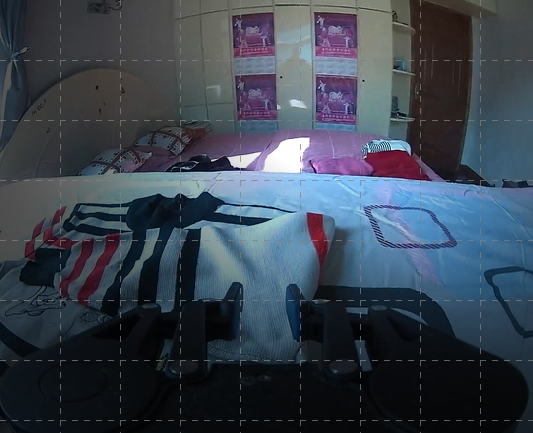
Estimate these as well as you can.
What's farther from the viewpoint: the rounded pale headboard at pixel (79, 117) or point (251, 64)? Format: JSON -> {"result": "point (251, 64)"}
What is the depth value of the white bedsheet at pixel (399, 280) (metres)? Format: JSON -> {"result_m": 0.25}
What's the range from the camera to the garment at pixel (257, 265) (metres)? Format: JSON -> {"result_m": 0.26}
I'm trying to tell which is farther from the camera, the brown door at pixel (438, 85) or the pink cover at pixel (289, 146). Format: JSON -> {"result": "brown door"}
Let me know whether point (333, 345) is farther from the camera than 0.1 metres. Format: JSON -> {"result": false}
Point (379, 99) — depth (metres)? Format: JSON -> {"result_m": 2.28}
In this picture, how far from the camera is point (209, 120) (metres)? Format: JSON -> {"result_m": 2.60}
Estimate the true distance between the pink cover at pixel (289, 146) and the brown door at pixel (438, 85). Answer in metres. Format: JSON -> {"result_m": 2.36}
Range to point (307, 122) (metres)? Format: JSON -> {"result_m": 2.50}
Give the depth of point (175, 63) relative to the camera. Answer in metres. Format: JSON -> {"result_m": 2.32}
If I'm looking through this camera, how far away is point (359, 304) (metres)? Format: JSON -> {"result_m": 0.23}
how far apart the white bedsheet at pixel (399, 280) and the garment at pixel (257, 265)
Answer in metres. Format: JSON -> {"result_m": 0.14}
